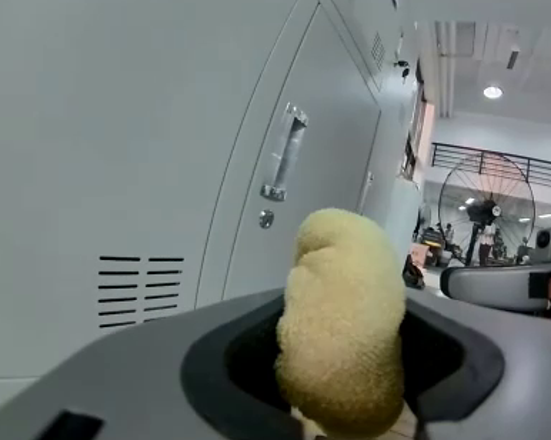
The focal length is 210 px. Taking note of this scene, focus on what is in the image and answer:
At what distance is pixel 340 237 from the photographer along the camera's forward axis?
0.083 m

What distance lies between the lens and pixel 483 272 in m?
0.112

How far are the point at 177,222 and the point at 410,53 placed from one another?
81.3 cm

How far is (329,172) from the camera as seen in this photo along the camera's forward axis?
0.319 m

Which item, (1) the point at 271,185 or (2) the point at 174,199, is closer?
(2) the point at 174,199

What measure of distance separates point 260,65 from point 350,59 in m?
0.195

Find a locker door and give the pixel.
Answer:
(92, 105)

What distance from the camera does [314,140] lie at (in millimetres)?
272

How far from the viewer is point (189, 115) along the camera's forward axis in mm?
155

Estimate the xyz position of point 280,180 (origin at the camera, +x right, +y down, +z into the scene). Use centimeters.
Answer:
(0.5, -4.5, 24.8)

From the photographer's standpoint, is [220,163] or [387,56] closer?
[220,163]

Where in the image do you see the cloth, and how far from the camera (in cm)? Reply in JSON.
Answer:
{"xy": [340, 325], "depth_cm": 7.4}

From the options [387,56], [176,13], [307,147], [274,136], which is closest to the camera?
[176,13]

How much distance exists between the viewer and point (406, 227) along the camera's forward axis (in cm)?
74.0

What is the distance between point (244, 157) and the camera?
205mm

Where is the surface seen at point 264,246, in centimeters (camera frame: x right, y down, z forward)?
(-1.3, 3.1, 26.1)

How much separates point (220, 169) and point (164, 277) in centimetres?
10.2

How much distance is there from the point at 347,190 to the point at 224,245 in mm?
257

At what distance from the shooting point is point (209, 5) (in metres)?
0.125
